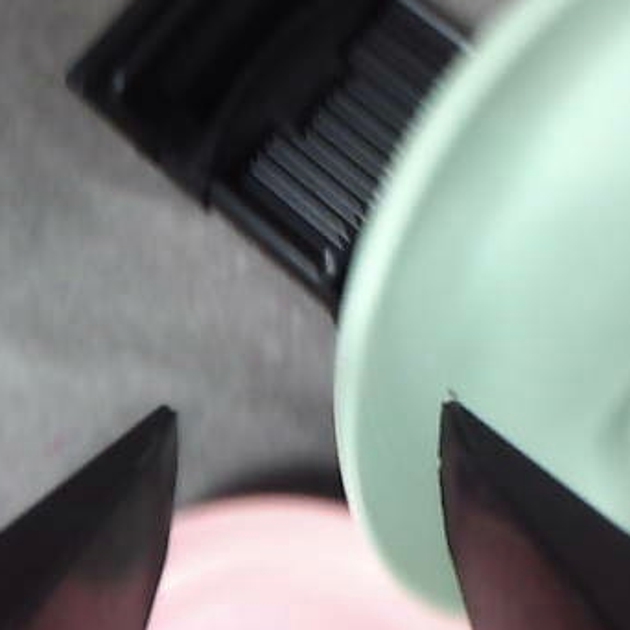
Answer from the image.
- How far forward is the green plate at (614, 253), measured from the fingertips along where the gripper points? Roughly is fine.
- Approx. 12 cm
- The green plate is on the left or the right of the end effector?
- Right
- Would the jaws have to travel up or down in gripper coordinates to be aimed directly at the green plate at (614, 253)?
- Down
